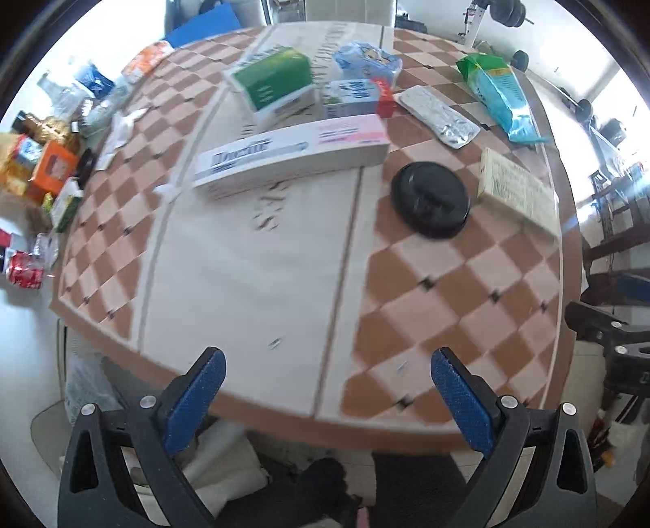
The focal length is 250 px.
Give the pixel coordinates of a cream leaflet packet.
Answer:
(516,190)

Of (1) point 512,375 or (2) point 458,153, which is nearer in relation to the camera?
(1) point 512,375

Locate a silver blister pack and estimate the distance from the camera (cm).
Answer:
(439, 115), 27.4 cm

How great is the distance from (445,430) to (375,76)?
0.458 metres

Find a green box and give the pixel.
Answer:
[269,81]

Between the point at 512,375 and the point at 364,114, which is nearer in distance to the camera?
the point at 512,375

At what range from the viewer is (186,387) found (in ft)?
0.216

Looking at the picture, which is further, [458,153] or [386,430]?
[458,153]

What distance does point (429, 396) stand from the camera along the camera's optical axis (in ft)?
0.717

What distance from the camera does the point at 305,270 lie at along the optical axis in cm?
24.3

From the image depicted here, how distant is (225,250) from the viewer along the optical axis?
9.91 inches

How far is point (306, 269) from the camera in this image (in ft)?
0.798

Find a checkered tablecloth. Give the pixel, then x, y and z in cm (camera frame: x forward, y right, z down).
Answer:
(447, 293), at (23.3, 11.9, 1.6)

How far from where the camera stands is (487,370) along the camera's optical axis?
8.59 inches

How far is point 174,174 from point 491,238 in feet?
1.358

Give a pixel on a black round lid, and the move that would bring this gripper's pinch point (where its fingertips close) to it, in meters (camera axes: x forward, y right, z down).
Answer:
(430, 199), offset (0.098, 0.101, -0.113)

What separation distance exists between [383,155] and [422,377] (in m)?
0.240

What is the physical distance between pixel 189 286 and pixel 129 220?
16.6 centimetres

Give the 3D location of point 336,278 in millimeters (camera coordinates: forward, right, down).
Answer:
(240, 6, 1)

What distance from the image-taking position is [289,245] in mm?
248

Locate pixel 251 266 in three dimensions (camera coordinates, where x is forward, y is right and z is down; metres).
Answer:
(0.247, -0.082, -0.011)

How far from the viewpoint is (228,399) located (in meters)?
0.227

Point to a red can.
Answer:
[24,269]
